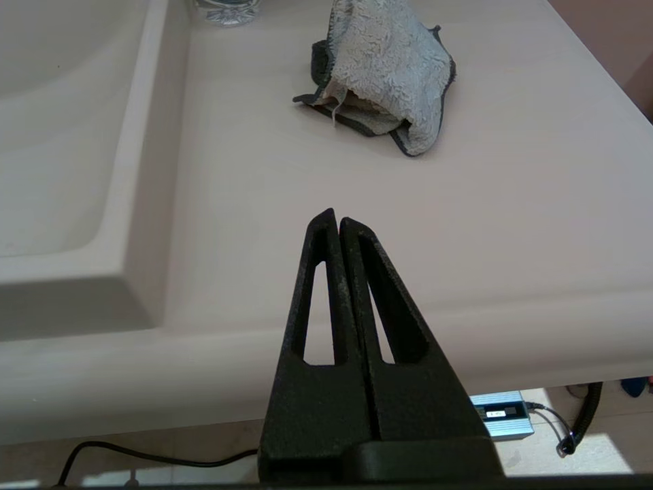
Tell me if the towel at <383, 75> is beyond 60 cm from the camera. no
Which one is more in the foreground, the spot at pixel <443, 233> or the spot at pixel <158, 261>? the spot at pixel <158, 261>
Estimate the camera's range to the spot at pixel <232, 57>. 37.6 cm
